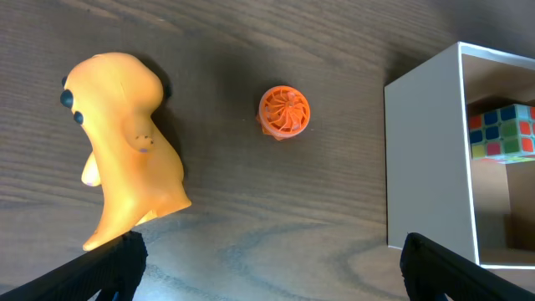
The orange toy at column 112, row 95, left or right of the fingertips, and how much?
Laterally, the orange toy at column 112, row 95 lies away from the gripper tips by 0.114 meters left.
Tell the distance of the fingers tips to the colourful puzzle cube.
From the end effector fingertips to the colourful puzzle cube it is 0.348 meters.
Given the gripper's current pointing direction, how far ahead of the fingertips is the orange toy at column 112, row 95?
Projected onto the approach axis, the distance from the fingertips to the orange toy at column 112, row 95 comes to 0.123 meters.
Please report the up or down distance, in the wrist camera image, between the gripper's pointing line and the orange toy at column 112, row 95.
The TCP, moving up or down in the tool frame to center on the orange toy at column 112, row 95, needs to go 0.022 meters up.
